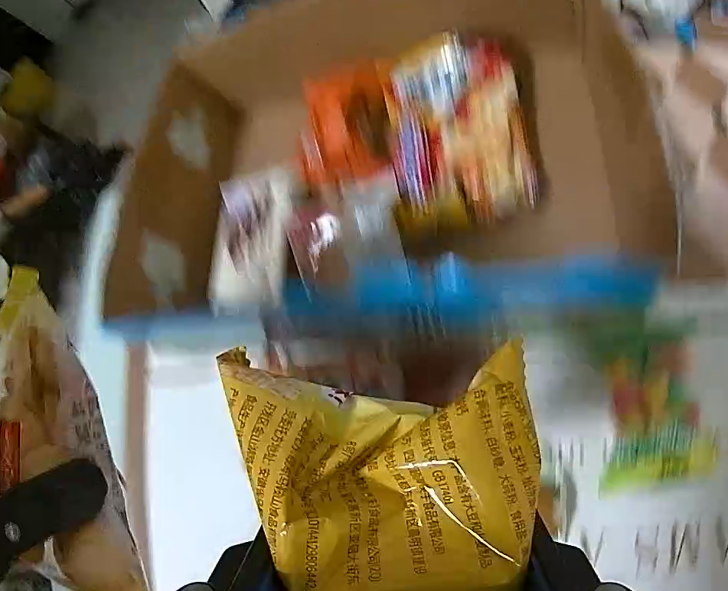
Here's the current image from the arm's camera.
I'm trying to tell which is farther from the camera, point (x=45, y=80) or point (x=363, y=382). point (x=45, y=80)
Does point (x=693, y=112) or point (x=359, y=502) sit farther from the camera? point (x=693, y=112)
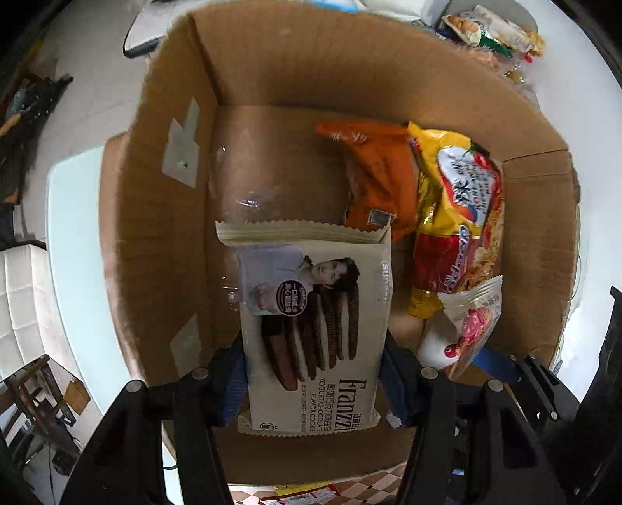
I'm trying to tell which is farther from the camera, point (x=301, y=384) or point (x=393, y=145). point (x=393, y=145)
Does point (x=291, y=154) or point (x=161, y=279) sit farther from the camera? point (x=291, y=154)
